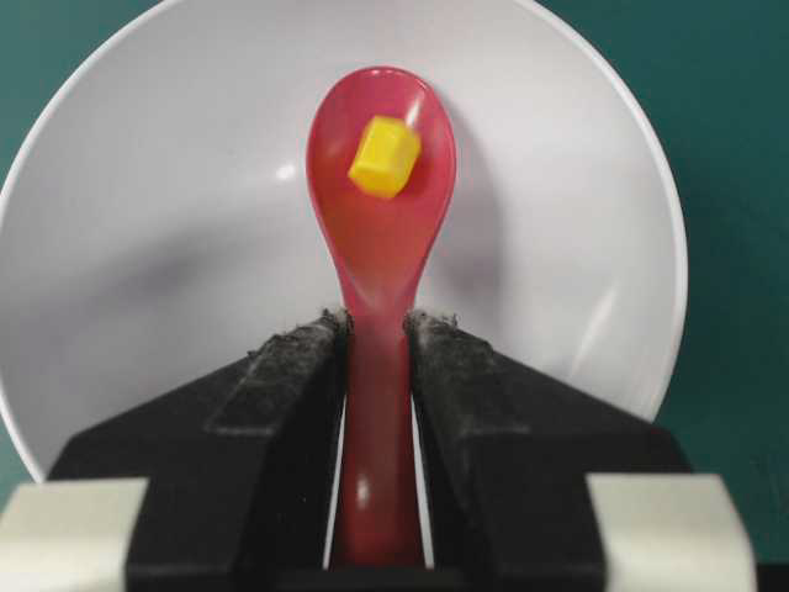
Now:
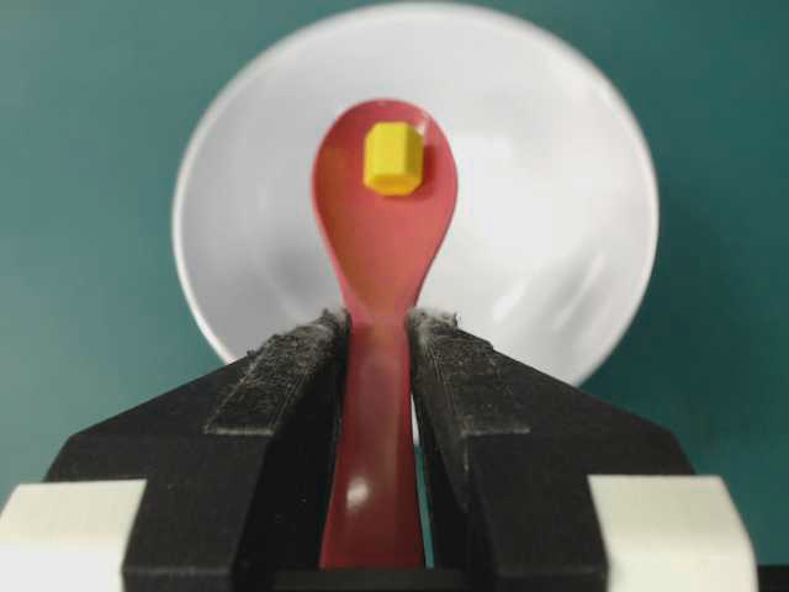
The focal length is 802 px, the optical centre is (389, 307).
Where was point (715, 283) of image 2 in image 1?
[766, 296]
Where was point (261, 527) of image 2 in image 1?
on the gripper
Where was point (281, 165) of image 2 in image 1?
[156, 186]
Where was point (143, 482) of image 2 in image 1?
on the gripper
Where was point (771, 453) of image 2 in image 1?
out of view
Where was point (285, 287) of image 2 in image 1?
[180, 355]
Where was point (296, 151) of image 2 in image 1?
[175, 163]
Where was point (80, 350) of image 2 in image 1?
out of view
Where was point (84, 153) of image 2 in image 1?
out of view
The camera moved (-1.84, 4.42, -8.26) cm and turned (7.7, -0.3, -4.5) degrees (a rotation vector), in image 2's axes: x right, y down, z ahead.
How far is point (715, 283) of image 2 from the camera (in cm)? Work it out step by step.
In image 1: (766, 296)
Lens distortion: small
Corrected for the turn = (766, 296) rotated by (-7.7, 0.3, 4.5) degrees = (770, 435)
Shift in y = 435 - 283 = 152 px
Pixels from centre = 435 - 307 = 128 px
Depth = (focal length × move down - pixels from centre × move ahead) / shift = (802 × 4.42 - 128 × (-8.26)) / 152 = (3544.84 - (-1057.28)) / 152 = 4602.12 / 152 = 30.3 cm
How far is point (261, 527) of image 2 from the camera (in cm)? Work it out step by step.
In image 1: it moves with the camera, so can't triangulate
Estimated depth ≈ 8.4 cm
